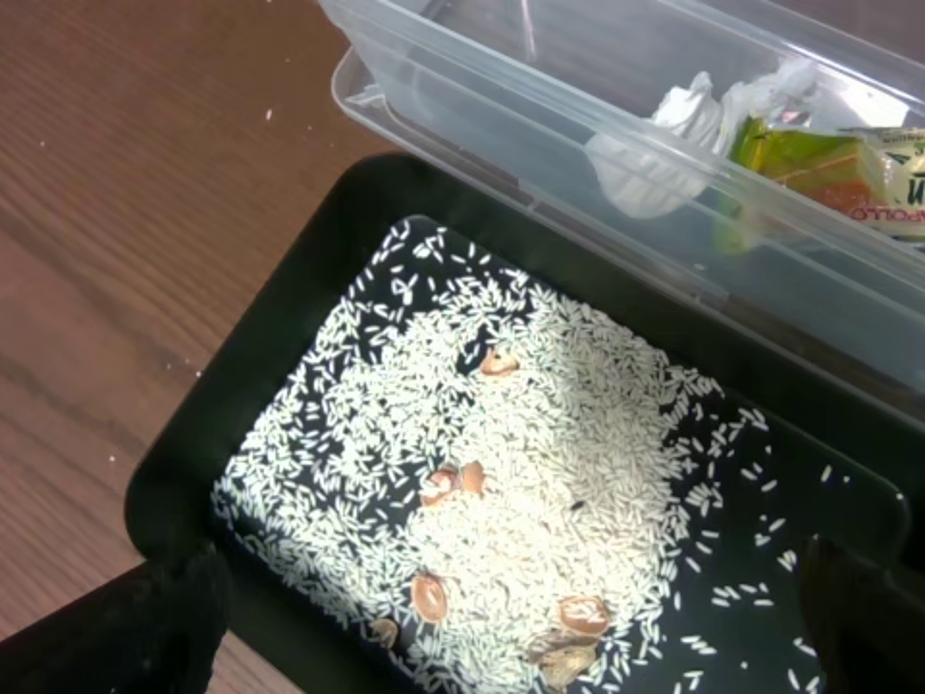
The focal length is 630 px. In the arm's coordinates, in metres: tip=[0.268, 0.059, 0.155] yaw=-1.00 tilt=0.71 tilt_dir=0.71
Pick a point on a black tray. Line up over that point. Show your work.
Black tray: at (825, 425)
Spot straight below the gripper: (549, 531)
Offset right in the picture ~ 0.106 m
Offset up in the picture ~ 0.041 m
Picture right, in the arm's axes = (cos(yaw), sin(yaw)) = (cos(-1.00), sin(-1.00)) = (0.540, -0.841)
Picture up, in the arm's axes = (-sin(yaw), cos(yaw)) = (0.841, 0.540)
Move = offset right * picture right + offset up * picture up = 0.106 * (0.540, -0.841) + 0.041 * (0.841, 0.540) = (0.092, -0.067) m
Goal = tip + move = (0.268, 0.059) + (0.092, -0.067) = (0.360, -0.008) m
Length of the move = sqrt(0.092**2 + (-0.067)**2) = 0.114 m
Lined up to begin with (within 0.02 m)? 0.114 >= 0.02, so no
